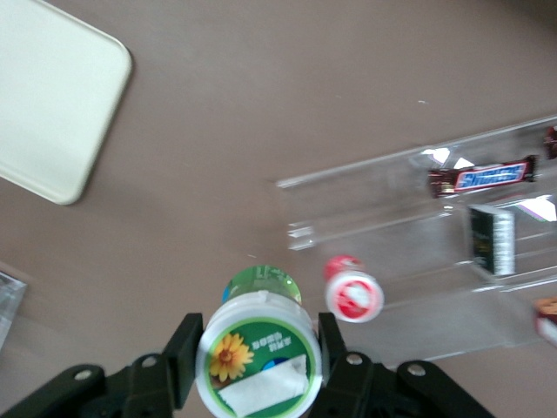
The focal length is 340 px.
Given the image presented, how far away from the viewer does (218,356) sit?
0.137 meters

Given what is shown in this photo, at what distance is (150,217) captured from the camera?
53.3 cm

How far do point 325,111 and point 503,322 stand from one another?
14.44 inches

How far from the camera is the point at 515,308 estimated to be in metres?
0.401

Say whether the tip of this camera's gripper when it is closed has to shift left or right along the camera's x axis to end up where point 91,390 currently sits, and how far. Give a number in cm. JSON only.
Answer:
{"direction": "left", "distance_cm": 4.5}

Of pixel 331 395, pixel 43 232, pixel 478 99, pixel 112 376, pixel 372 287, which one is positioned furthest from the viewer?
pixel 43 232

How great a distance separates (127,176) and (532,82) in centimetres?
62.5

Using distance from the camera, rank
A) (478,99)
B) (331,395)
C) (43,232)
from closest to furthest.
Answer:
(331,395)
(478,99)
(43,232)

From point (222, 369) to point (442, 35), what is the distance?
0.533 meters

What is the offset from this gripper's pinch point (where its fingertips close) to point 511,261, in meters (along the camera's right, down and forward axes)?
(0.271, 0.006, 0.225)

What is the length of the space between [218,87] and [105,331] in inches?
17.52

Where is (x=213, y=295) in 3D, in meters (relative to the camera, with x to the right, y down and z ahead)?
(-0.113, 0.142, 0.550)

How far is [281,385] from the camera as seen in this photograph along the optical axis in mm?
139

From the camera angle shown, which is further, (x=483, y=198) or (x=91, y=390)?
(x=483, y=198)

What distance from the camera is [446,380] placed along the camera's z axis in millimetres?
94

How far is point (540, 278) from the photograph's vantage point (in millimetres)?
400

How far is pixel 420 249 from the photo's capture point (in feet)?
1.731

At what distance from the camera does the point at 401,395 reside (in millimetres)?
95

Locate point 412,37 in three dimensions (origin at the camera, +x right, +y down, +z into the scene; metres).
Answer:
(0.187, -0.250, 0.482)

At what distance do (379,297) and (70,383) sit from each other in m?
0.319

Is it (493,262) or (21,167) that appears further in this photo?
(21,167)

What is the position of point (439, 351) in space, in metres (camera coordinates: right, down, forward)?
(0.215, 0.194, 0.454)

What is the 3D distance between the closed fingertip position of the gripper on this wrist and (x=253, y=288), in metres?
0.019

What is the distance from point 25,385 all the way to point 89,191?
1.217 feet

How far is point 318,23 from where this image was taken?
0.482 meters

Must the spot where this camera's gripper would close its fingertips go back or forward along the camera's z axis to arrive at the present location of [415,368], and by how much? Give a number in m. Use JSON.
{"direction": "back", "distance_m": 0.056}

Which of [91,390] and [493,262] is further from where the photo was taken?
[493,262]
